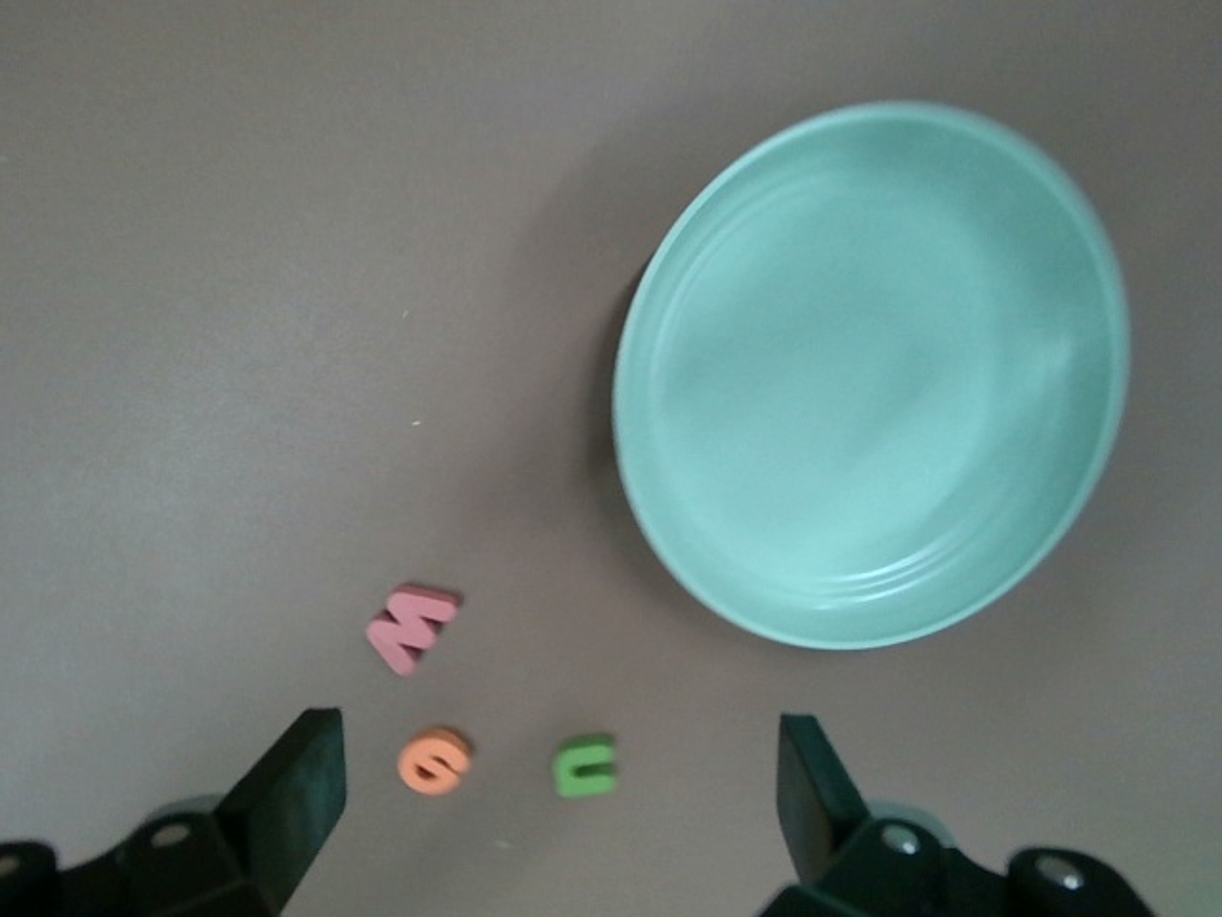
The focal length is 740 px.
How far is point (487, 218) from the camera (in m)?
0.260
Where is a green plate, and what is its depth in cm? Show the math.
Position in the image: (879, 383)
Endpoints: (745, 628), (996, 126)
Apparent span = √((996 - 745)² + (628 - 126)²) = 561 px
Actual span ≈ 19.9 cm
Depth = focal length · actual span / apparent span = 740 · 19.9 / 561 = 26.2 cm
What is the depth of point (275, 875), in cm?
11.9
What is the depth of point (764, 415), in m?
0.286
